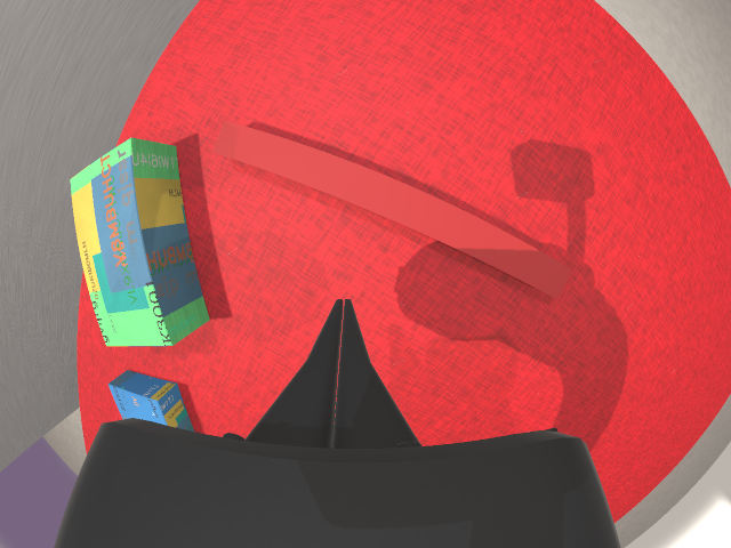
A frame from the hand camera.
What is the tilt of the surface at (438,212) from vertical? 90 deg
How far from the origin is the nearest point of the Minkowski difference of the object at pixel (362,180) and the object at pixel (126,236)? 5.0 centimetres
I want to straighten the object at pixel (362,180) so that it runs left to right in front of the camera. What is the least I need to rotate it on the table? 23 deg
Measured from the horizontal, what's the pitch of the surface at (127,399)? 1 deg
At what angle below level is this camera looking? 76 deg
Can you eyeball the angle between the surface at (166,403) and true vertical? 1 deg
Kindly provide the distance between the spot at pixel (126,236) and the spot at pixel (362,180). 16.3 centimetres
